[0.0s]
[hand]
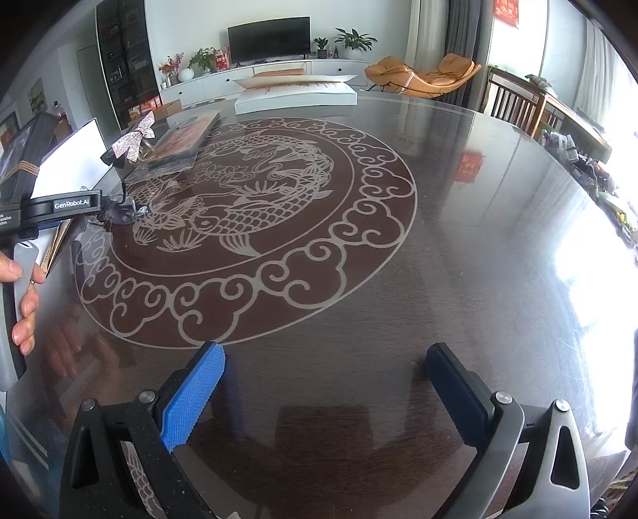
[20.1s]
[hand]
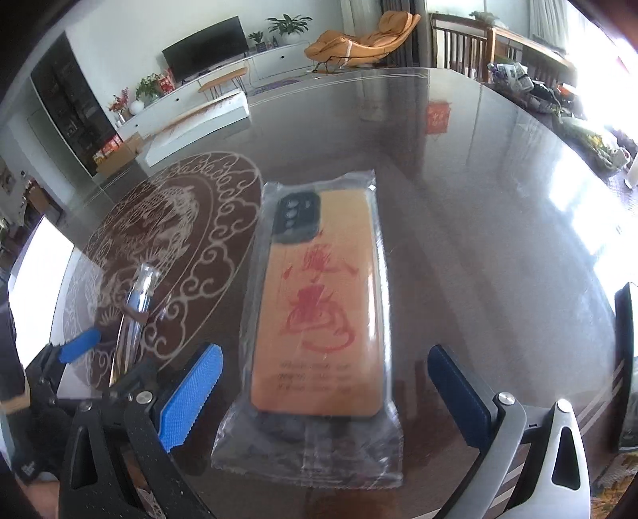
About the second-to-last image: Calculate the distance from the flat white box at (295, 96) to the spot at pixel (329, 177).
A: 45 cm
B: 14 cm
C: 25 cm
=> C
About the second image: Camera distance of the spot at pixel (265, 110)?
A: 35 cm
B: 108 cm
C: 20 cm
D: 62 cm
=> A
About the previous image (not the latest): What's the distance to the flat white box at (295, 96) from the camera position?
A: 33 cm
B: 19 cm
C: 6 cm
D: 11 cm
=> A
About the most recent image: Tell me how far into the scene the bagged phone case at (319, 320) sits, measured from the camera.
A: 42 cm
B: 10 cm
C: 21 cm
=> B
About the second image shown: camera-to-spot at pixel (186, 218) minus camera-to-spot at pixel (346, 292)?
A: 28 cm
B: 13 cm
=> B
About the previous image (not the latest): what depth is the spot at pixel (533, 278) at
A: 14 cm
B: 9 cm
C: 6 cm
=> A
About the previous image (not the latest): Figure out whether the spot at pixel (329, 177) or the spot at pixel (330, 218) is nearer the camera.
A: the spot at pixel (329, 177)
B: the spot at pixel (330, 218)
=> B
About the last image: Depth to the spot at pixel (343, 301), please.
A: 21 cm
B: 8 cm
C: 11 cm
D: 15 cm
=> C
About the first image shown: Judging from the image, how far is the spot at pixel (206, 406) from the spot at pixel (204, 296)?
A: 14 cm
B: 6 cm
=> B
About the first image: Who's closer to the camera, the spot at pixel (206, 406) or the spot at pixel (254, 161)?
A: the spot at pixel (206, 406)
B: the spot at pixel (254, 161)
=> A
